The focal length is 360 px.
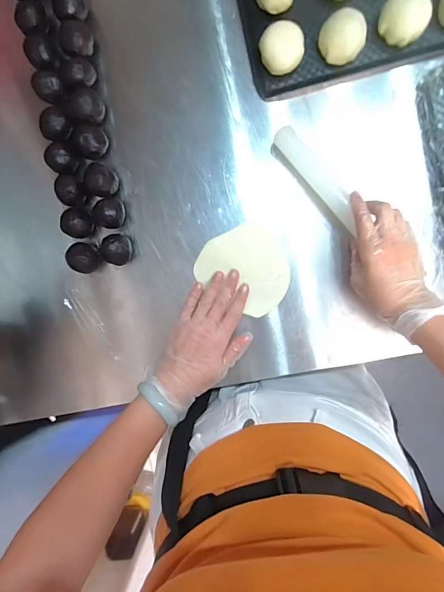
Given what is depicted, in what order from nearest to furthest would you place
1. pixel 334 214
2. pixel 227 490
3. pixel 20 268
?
pixel 227 490 < pixel 334 214 < pixel 20 268

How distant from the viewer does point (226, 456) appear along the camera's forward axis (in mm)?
345

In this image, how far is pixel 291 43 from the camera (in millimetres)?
399

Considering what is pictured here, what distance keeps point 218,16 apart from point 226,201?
0.23 metres

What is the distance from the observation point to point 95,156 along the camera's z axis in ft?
1.50

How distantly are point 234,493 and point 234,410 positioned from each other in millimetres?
95

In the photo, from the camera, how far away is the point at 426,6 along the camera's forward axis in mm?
383

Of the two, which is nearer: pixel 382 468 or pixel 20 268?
pixel 382 468

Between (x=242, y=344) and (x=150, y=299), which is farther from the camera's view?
(x=150, y=299)

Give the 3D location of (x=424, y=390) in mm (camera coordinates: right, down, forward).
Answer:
(325, 152, 572)

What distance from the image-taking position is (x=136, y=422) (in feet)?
1.25

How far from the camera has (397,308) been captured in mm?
366

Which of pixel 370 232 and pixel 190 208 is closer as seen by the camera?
pixel 370 232

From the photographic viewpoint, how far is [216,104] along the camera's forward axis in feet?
1.47

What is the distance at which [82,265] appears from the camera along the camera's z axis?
0.45 metres

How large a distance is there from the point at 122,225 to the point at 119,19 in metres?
0.28

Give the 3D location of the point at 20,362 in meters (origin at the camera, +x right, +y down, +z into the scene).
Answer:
(-0.393, 0.130, 0.693)

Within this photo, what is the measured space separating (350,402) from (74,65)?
1.758 ft

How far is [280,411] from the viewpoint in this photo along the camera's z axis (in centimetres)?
39.0

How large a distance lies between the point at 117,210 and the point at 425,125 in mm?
384

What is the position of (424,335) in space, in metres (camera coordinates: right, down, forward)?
(0.200, 0.039, 0.350)

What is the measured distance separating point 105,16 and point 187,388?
1.639ft

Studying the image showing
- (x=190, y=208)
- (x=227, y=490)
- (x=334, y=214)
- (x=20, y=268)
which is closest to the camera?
(x=227, y=490)
